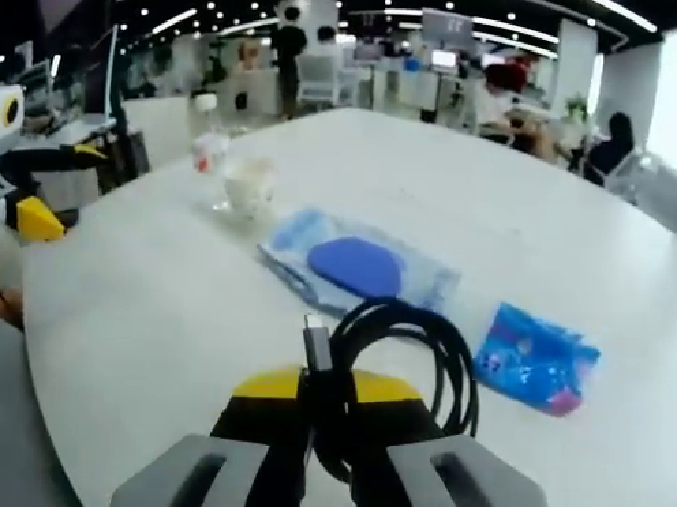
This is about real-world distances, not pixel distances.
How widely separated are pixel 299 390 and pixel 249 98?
4871mm

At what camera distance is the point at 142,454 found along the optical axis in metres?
0.144

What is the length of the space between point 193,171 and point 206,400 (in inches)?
19.79

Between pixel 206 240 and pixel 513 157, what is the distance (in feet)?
2.772

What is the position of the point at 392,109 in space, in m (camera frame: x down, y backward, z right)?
(-2.003, -3.649, 0.773)

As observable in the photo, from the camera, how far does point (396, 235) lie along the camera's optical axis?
382 mm

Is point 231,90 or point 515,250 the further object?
point 231,90

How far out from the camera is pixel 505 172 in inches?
23.85

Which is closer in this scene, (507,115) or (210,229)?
(210,229)

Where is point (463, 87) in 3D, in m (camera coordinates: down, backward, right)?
(-1.709, -2.461, 1.326)

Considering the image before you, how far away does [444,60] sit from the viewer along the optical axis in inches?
97.84

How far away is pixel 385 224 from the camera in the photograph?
0.402 meters

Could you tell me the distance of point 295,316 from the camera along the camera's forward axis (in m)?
0.272

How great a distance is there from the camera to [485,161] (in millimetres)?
656

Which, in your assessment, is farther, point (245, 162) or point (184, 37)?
point (184, 37)

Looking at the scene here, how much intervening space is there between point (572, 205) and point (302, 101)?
111.99 inches

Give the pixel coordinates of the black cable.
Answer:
(408,365)

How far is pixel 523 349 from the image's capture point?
8.43 inches

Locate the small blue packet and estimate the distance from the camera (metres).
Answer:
(538,356), 0.208 metres
